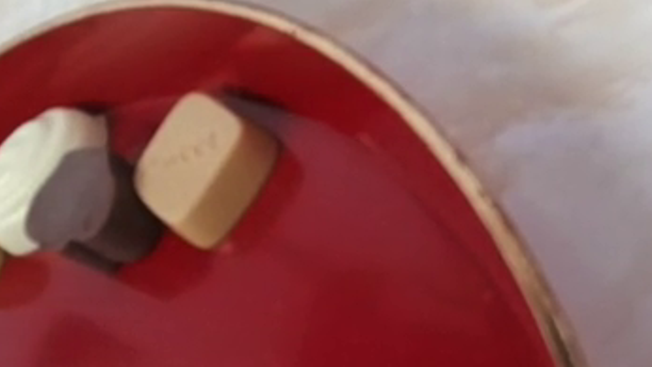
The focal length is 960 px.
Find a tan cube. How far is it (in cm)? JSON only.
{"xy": [208, 162], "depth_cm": 17.4}
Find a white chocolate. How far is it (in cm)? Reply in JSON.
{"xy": [36, 147], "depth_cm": 20.4}
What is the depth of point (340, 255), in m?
0.166
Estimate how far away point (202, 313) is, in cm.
18.0
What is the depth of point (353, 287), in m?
0.162
